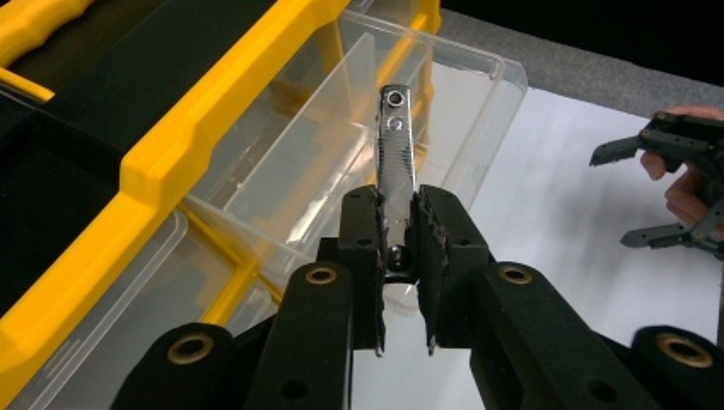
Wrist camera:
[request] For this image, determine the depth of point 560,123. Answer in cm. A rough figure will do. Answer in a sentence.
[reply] The distance between the lens and point 560,123 is 50cm.
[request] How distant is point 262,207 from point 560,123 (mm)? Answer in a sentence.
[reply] Point 560,123 and point 262,207 sit about 467mm from each other.
